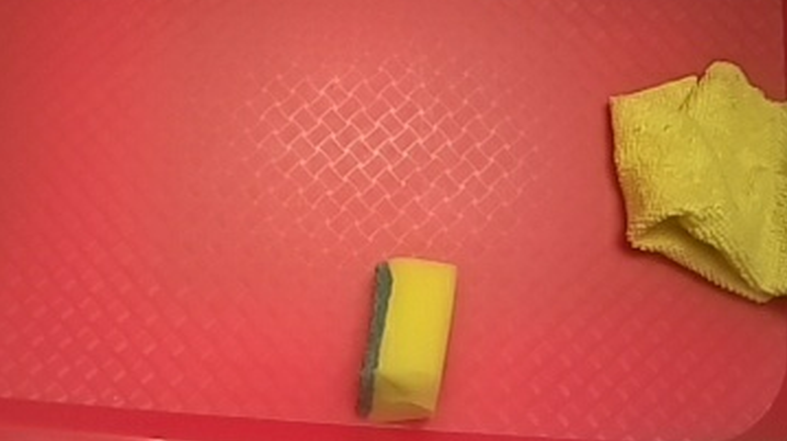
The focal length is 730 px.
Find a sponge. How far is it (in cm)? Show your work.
Position in the image: (413, 338)
Endpoints: (370, 336), (446, 347)
Span in the image = √((446 − 370)² + (347 − 336)²) = 77 px
Actual span ≈ 2.7 cm
Depth = focal length × actual span / span in the image = 730 × 2.7 / 77 = 25.6 cm
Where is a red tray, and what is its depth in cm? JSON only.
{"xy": [189, 161], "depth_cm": 30.3}
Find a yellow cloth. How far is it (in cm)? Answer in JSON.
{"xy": [763, 194], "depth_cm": 28.6}
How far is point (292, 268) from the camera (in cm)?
29.8
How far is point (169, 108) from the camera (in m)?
0.306
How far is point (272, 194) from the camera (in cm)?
30.1
